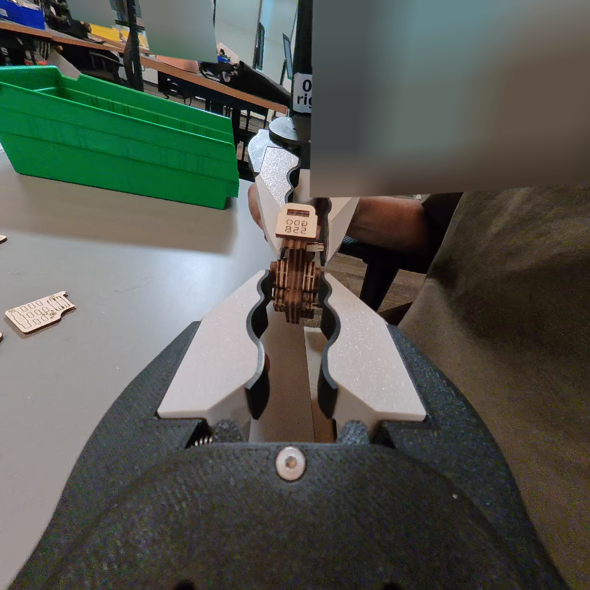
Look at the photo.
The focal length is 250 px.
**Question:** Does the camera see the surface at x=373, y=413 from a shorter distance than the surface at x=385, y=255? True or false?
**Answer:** true

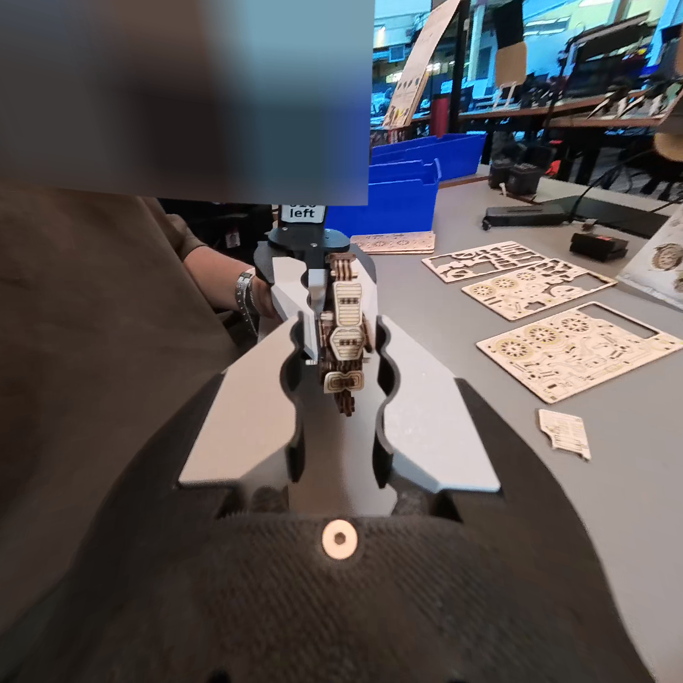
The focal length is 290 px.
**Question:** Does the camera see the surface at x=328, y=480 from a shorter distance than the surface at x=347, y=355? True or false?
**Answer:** false

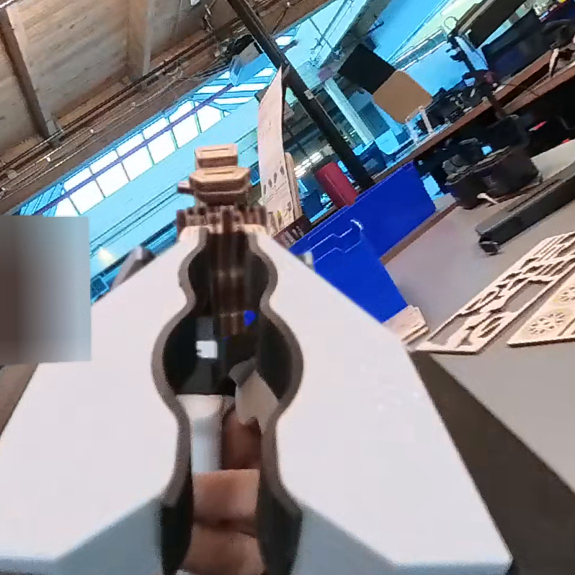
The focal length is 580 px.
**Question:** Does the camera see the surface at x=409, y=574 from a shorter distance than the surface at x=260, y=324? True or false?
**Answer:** true

